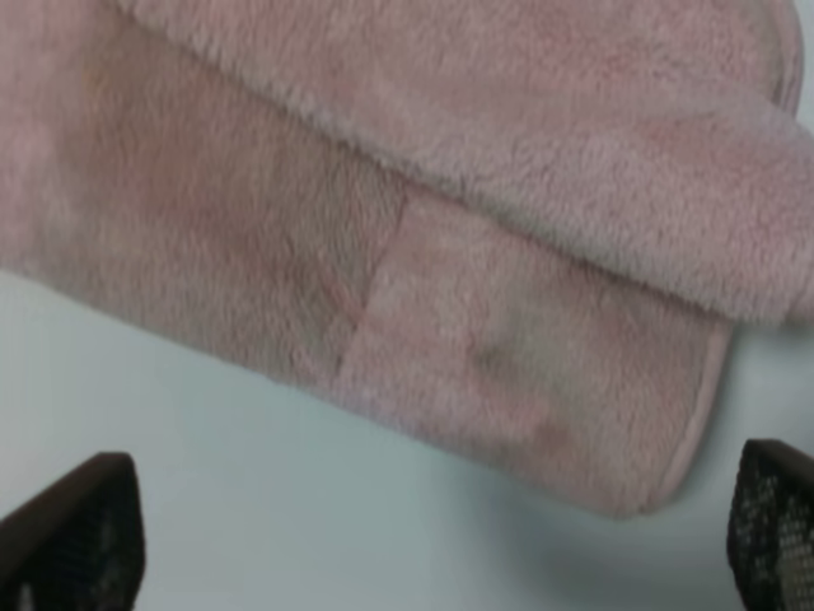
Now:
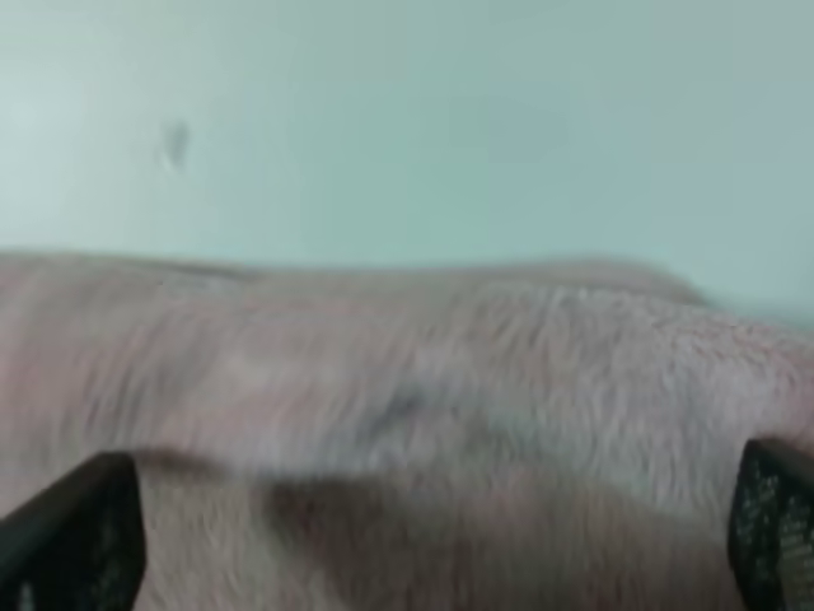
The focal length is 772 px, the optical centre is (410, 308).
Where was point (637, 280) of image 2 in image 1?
out of view
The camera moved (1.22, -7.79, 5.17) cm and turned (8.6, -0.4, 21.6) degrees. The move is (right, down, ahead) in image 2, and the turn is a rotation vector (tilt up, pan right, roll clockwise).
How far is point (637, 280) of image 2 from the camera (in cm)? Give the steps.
In image 1: out of view, so can't triangulate
Depth ≈ 16.7 cm
